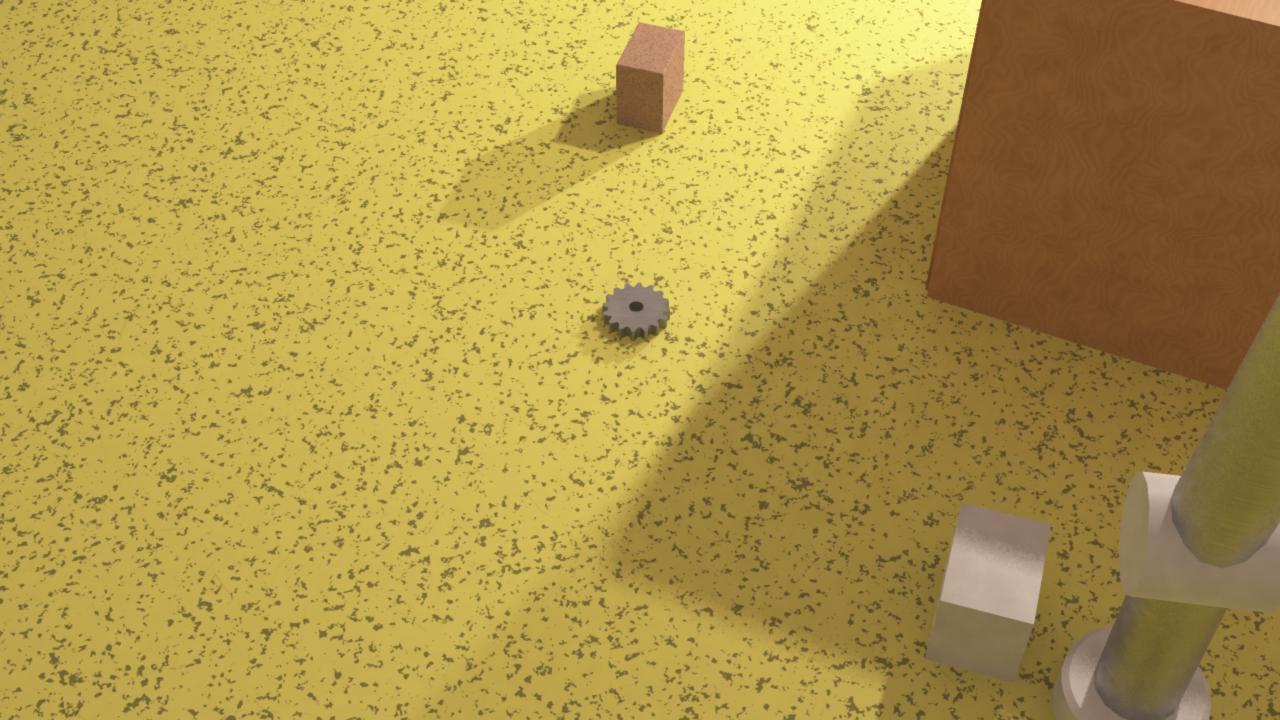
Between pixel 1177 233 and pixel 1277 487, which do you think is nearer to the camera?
pixel 1277 487

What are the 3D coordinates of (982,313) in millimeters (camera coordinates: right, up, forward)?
(262, 36, 1226)

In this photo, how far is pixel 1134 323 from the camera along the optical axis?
1.169 metres

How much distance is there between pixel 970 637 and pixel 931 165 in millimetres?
483

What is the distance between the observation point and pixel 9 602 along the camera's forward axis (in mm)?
1051

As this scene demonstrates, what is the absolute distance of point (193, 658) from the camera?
3.359 feet

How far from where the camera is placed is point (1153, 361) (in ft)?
3.894

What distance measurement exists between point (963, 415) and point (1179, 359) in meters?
0.167

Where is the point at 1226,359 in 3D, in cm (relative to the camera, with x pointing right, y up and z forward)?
(42.3, 0.0, 115.6)

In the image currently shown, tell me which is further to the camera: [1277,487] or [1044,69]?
[1044,69]

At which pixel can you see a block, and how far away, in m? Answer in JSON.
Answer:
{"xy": [989, 592], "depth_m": 0.978}

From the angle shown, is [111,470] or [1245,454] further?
[111,470]

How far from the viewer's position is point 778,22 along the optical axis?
1469mm

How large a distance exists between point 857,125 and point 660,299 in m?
0.276

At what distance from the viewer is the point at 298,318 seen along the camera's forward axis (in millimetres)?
1221

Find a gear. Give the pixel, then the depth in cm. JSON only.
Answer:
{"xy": [640, 320], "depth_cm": 120.6}

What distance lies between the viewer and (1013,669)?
1004 mm

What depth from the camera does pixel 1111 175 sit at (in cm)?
108.6

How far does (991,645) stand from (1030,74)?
373mm
